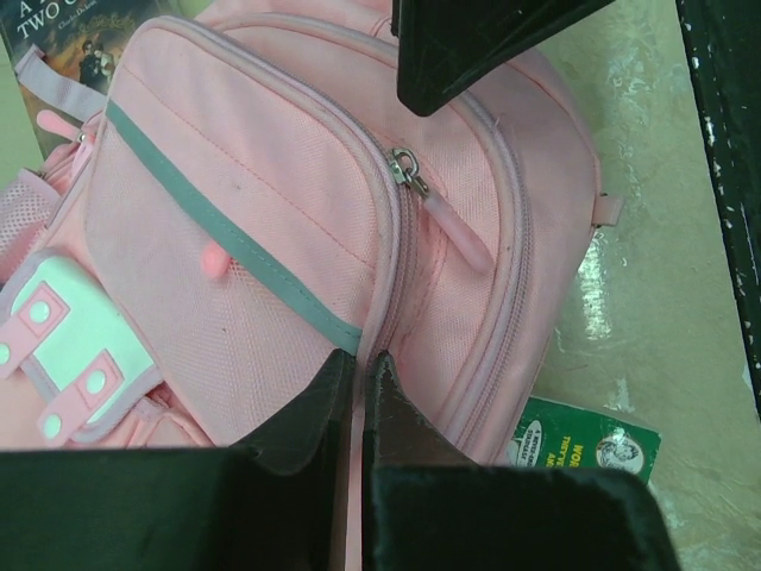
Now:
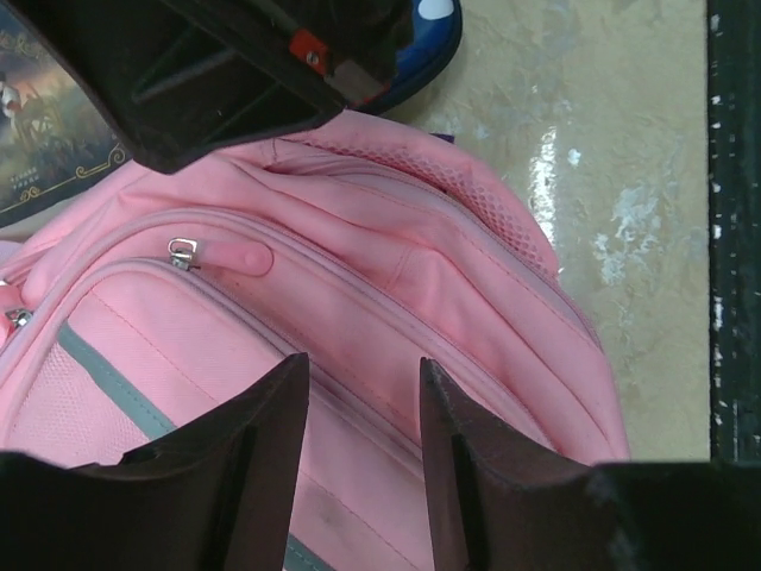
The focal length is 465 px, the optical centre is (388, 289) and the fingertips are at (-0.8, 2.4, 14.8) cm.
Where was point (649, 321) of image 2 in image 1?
[648, 151]
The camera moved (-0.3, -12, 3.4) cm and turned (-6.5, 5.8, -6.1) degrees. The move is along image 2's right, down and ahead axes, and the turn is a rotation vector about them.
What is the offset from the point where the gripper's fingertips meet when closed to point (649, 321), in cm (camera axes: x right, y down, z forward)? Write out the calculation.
In image 1: (648, 151)
Lens distortion: small
Without the rotation = (648, 151) rotated by (6.5, -5.8, 6.1) degrees = (613, 126)
Shift in y = 126 - 321 = -195 px
Pixels from centre = 126 - 289 = -163 px
Depth = (focal length × move down - pixels from centre × move ahead) / shift = (465 × (-12) - (-163) × 3.4) / (-195) = (-5580 - (-554.2)) / (-195) = -5025.8 / (-195) = 25.8 cm
Right of the camera ≈ 14.7 cm
Down from the camera ≈ 1.8 cm
From the fingertips = (right, down, depth) - fingertips = (14.7, 1.8, 25.8) - (-0.8, 2.4, 14.8) = (15.5, -0.6, 11.0) cm
Would the fingertips close on that exact spot? no
